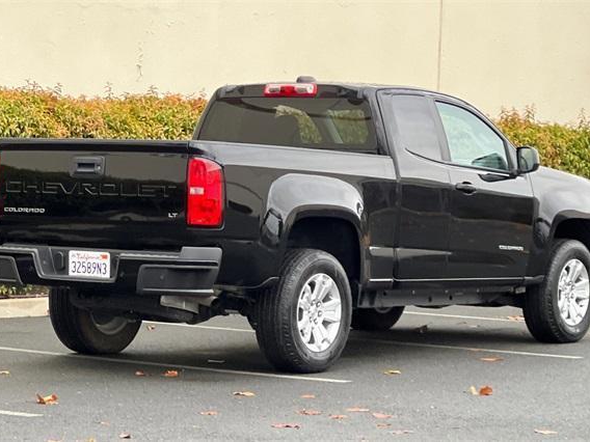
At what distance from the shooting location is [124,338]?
12933mm

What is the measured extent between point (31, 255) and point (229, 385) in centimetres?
154

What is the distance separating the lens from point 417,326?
15725mm

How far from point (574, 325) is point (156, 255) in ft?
14.8

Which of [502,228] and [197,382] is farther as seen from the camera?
[502,228]

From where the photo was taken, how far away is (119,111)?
17695mm

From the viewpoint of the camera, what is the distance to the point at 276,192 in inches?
447

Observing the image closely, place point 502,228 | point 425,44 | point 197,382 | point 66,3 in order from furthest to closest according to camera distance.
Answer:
point 425,44
point 66,3
point 502,228
point 197,382

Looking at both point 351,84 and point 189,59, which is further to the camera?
point 189,59

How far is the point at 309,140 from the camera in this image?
12979mm

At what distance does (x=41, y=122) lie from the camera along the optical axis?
1667 centimetres

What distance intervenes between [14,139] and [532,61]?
50.3 ft

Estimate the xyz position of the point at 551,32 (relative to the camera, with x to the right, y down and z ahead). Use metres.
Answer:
(3.77, -2.78, 26.18)

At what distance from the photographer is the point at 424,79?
80.1 ft

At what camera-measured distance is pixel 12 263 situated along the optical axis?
11.5 metres

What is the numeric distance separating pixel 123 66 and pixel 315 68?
3.31 meters

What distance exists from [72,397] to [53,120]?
681 centimetres

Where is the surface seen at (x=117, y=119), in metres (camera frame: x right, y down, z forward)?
(-1.74, -1.00, 17.47)

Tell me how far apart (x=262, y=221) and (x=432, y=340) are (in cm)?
355

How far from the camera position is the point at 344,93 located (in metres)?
12.9

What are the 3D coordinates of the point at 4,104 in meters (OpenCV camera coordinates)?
(-2.68, -1.08, 16.43)

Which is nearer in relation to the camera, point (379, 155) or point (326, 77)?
point (379, 155)

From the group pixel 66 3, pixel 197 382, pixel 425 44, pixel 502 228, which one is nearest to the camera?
pixel 197 382
